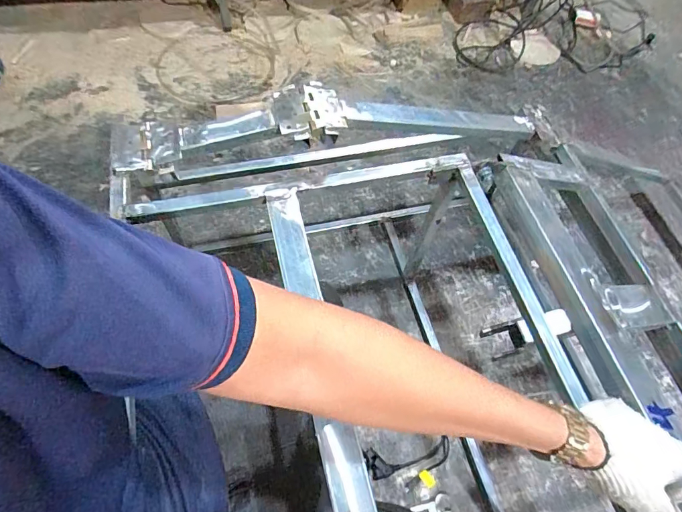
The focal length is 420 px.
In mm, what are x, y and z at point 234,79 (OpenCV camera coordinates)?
(-275, -457, 1084)

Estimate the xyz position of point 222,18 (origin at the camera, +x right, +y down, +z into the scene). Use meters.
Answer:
(-0.347, -0.696, 1.227)

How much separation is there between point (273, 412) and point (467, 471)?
0.385 metres

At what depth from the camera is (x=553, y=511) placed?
0.687 meters

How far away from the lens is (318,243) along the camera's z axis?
89.9 centimetres

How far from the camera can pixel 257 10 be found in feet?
4.032

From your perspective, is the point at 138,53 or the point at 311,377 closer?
the point at 311,377

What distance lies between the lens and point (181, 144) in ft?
1.774

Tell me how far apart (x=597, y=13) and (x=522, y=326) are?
1162mm

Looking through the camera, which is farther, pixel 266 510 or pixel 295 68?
pixel 295 68

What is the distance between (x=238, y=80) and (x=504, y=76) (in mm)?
704

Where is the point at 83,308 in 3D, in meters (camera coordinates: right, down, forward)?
(-0.119, 0.024, 0.193)

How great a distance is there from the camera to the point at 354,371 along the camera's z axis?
0.965 feet

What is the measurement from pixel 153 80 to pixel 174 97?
0.089 metres

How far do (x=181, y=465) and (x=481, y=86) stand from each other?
3.526ft

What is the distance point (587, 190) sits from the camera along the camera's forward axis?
673 millimetres

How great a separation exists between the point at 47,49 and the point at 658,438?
1522 mm

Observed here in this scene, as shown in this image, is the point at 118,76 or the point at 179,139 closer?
the point at 179,139

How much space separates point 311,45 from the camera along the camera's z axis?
1.131 m

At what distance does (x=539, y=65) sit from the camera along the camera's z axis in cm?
113.5

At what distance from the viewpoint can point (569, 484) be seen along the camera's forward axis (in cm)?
71.0

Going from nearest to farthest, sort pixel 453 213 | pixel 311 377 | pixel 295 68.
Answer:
pixel 311 377 < pixel 453 213 < pixel 295 68

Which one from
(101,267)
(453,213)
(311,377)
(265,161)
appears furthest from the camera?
(453,213)
